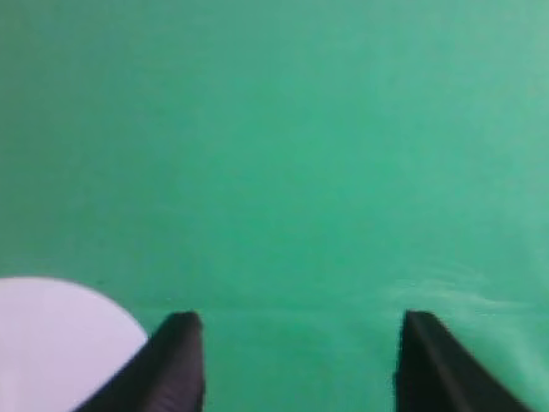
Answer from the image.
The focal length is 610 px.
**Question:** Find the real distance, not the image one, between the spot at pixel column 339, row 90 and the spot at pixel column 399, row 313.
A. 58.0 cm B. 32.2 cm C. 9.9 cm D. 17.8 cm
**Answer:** C.

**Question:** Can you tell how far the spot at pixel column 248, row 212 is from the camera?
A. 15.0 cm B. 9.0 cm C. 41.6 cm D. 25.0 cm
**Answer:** D.

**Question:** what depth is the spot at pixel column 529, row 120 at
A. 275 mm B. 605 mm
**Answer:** A.

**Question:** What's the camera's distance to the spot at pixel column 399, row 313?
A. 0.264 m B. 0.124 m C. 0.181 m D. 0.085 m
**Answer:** A.

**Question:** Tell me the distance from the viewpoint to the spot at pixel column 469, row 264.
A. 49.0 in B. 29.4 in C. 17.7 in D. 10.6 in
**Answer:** D.

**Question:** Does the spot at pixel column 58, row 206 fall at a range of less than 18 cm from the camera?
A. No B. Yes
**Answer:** A.

